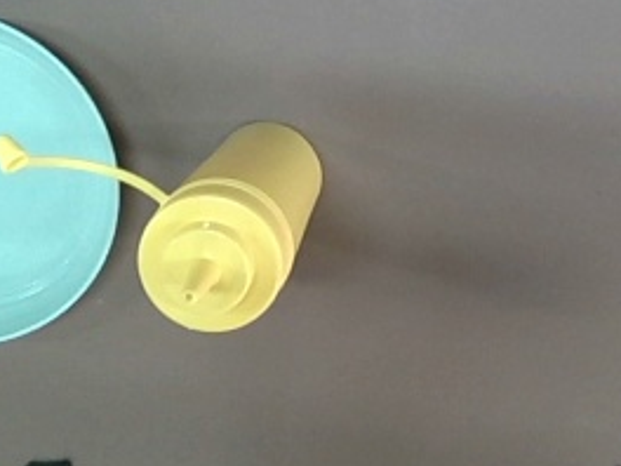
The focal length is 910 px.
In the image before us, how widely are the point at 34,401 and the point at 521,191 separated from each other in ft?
1.096

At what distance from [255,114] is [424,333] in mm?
170

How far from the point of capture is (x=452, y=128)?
20.76 inches

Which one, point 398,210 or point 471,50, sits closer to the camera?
point 471,50

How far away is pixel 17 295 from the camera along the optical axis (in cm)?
57.7

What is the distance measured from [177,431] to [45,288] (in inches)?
4.90

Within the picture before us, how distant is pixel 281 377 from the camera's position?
1.926 ft

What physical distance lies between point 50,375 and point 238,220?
0.272m

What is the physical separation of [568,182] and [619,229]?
0.044 meters

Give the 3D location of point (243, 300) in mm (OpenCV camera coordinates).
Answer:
(-27, 28, 392)

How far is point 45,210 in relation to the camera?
0.562 m

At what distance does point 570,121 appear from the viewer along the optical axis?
51.9 cm

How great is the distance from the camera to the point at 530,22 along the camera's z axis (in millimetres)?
504

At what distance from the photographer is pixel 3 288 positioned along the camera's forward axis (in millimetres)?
579

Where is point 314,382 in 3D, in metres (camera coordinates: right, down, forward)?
(0.004, 0.093, 0.586)

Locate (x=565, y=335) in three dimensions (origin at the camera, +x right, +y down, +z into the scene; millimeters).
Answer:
(159, 64, 559)

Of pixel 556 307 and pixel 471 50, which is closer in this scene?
pixel 471 50

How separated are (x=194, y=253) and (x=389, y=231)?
0.625ft

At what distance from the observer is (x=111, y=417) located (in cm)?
60.7

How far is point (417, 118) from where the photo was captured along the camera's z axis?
20.78 inches
